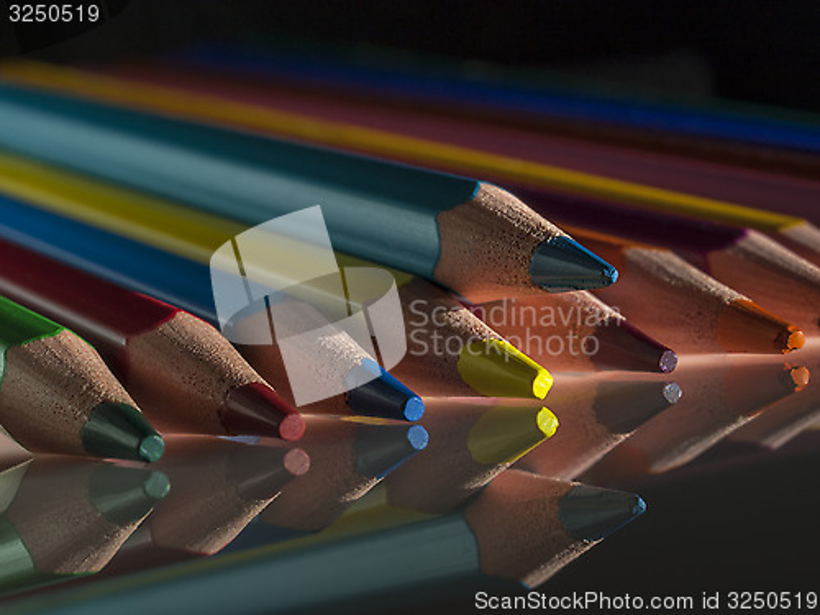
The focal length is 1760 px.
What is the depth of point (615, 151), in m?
0.17
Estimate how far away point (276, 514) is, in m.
0.09
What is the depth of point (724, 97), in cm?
19.5
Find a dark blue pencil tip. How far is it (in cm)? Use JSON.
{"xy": [569, 266], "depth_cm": 10.5}
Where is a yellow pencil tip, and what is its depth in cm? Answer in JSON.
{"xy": [502, 371], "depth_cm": 10.3}
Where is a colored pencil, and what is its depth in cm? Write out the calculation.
Pixel: (422, 151)
Endpoints: (15, 72), (815, 230)
Size in pixels = sqrt((815 - 15)**2 + (230 - 72)**2) = 815 px
Actual size ~ 7.5 cm
Distance = focal length * actual size / size in pixels = 1760 * 7.5 / 815 = 16.2 cm
